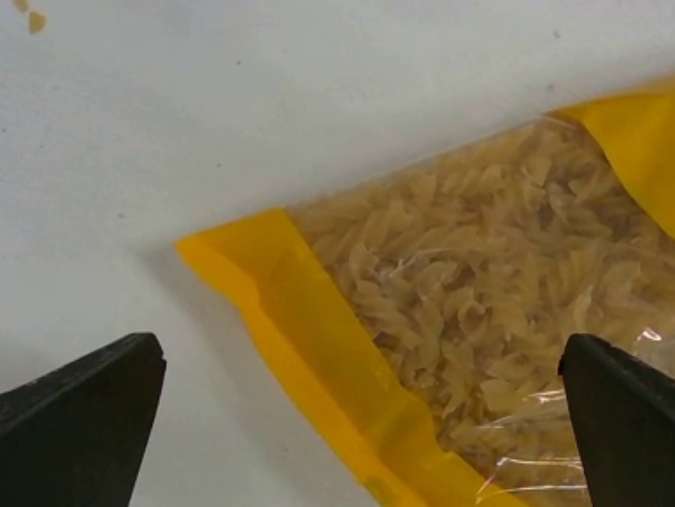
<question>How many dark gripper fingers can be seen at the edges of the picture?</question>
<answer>There are two gripper fingers in view.</answer>
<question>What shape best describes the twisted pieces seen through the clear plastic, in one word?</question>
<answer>Spiral</answer>
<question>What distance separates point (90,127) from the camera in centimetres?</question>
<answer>24.5 cm</answer>
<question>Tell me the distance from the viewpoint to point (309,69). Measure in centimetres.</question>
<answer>26.0 cm</answer>
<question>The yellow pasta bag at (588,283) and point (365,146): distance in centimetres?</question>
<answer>9.9 cm</answer>
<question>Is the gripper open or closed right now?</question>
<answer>It is open.</answer>
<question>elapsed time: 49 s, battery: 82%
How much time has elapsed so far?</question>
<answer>49 seconds</answer>
